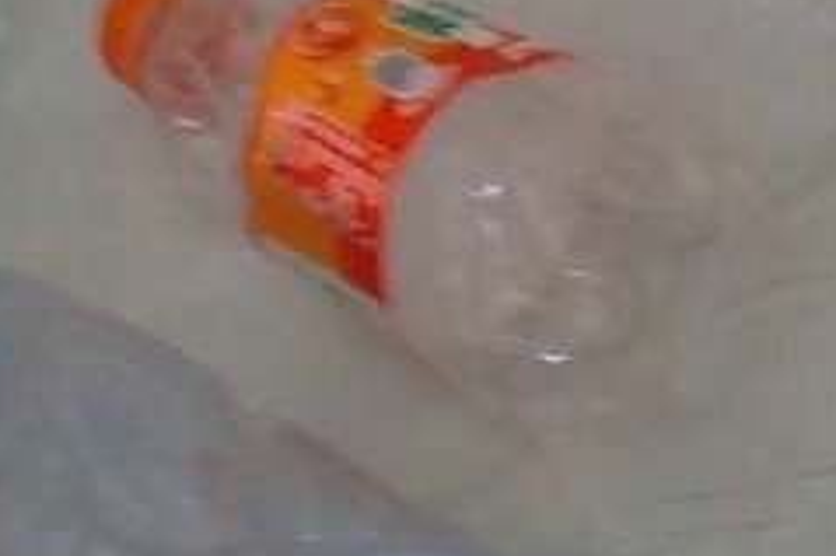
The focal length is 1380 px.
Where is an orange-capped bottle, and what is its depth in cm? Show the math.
Location: (400, 155)
Endpoints: (305, 266), (475, 17)
Span in the image = √((475 − 305)² + (266 − 17)²) = 301 px
Real span ≈ 5.3 cm
Distance = focal length × real span / span in the image = 1380 × 5.3 / 301 = 24.3 cm
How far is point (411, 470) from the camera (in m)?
0.25
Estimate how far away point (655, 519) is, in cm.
23.6
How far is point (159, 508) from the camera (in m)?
0.21
